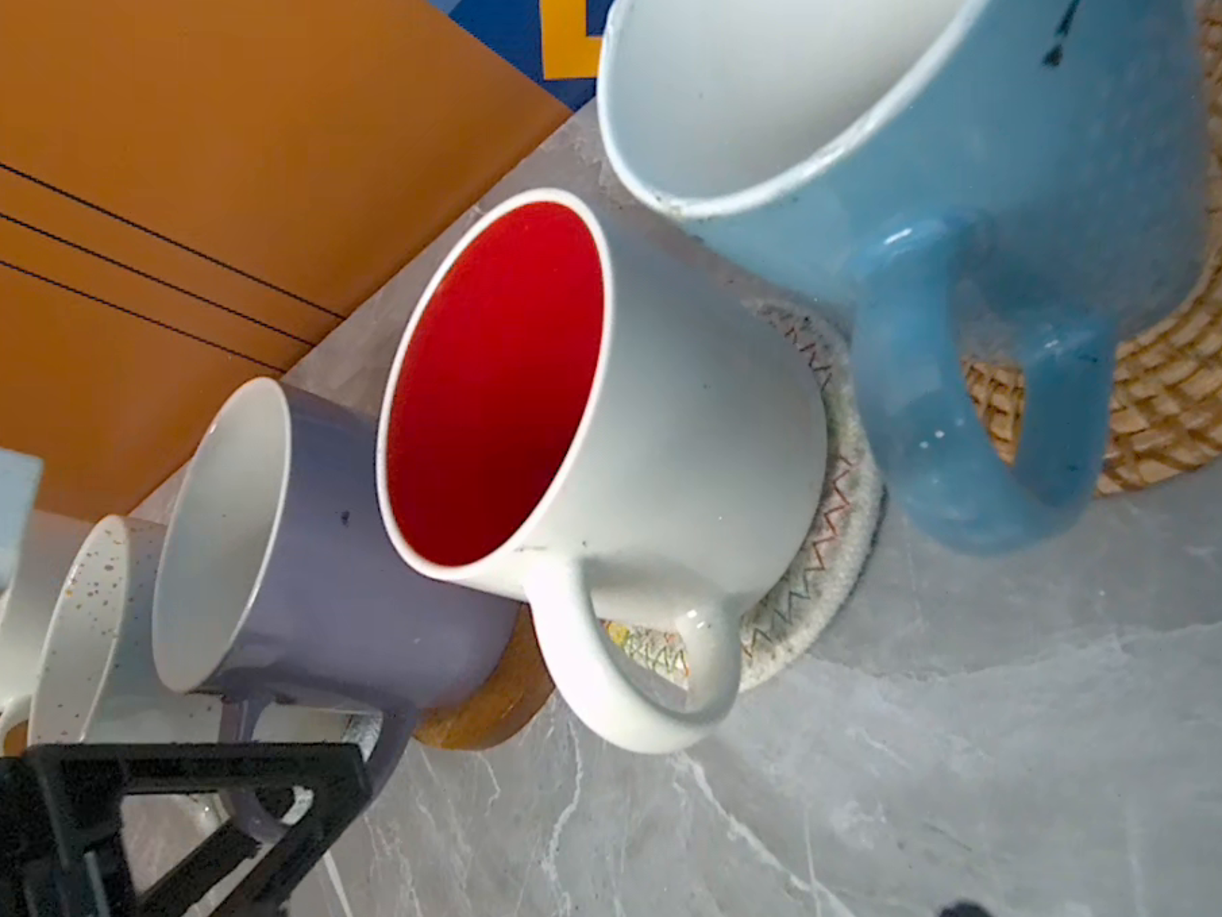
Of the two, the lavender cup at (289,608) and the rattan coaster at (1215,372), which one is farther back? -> the lavender cup
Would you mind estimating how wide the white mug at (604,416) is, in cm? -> 7.7 centimetres
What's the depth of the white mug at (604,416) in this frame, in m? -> 0.174 metres
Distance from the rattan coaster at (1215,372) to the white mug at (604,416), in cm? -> 11.7 centimetres
